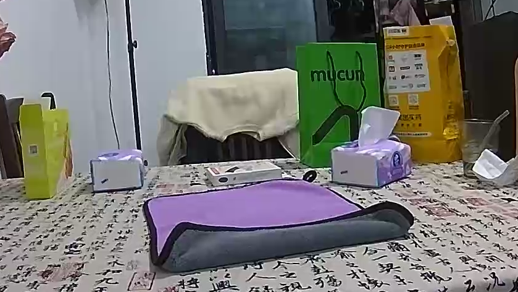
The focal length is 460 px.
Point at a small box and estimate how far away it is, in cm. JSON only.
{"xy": [120, 170], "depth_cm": 88.7}
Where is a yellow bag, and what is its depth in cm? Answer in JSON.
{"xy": [421, 89], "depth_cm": 92.6}
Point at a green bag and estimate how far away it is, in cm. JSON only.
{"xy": [336, 75], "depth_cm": 95.1}
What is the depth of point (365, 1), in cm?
322.8
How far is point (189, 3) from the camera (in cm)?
230.9
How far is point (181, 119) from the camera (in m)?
1.78
